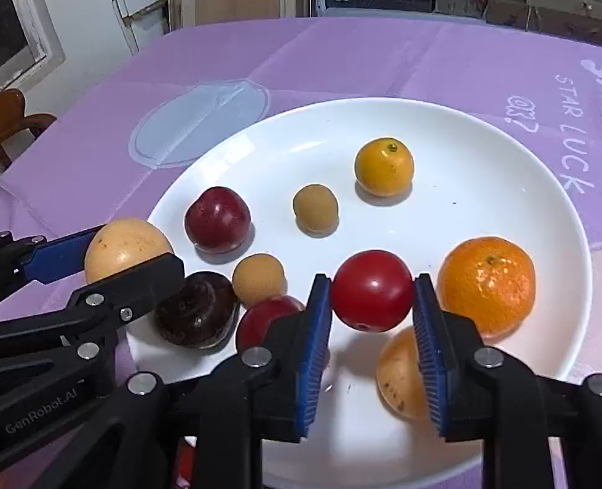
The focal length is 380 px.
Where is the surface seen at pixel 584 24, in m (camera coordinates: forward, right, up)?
(0.725, 0.807, 0.628)

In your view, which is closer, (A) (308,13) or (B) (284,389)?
(B) (284,389)

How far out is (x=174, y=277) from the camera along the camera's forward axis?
0.503ft

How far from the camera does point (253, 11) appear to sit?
1118mm

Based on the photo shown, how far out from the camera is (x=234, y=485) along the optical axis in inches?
1.92

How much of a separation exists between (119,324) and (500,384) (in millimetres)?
120

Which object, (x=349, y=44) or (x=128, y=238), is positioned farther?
(x=349, y=44)

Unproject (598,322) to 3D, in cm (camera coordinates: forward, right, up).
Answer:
(16.1, 16.2, -5.1)

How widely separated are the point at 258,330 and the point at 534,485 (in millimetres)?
130

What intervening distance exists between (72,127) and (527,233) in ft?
1.82

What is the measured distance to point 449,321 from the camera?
0.301 feet

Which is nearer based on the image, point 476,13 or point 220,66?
point 220,66

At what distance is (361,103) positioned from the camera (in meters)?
0.27

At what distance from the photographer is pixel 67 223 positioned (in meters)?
0.31

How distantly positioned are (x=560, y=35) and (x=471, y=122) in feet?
3.29

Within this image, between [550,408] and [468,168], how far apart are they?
7.86 inches

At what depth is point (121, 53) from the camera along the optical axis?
4.054ft

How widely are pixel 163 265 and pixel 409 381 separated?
108 mm

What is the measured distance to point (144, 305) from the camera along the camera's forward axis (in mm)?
135

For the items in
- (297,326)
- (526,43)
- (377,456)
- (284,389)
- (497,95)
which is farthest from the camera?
(526,43)

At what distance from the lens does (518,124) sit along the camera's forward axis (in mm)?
272

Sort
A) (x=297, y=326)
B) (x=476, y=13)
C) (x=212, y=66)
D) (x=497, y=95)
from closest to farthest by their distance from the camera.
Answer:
(x=297, y=326) → (x=497, y=95) → (x=212, y=66) → (x=476, y=13)

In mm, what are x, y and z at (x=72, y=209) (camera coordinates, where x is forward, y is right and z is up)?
(327, -230, 26)
